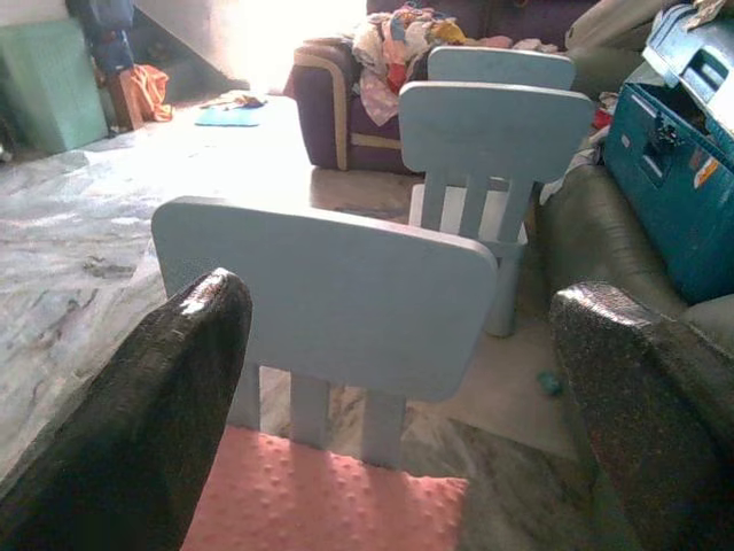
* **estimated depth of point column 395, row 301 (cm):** 47.7
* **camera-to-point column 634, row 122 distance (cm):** 93.8
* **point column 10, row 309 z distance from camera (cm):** 130.3
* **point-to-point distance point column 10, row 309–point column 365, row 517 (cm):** 130.4
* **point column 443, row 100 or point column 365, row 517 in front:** point column 365, row 517
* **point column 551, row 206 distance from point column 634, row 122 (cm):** 28.8
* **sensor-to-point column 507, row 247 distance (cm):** 112.0
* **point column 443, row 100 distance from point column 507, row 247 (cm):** 39.8
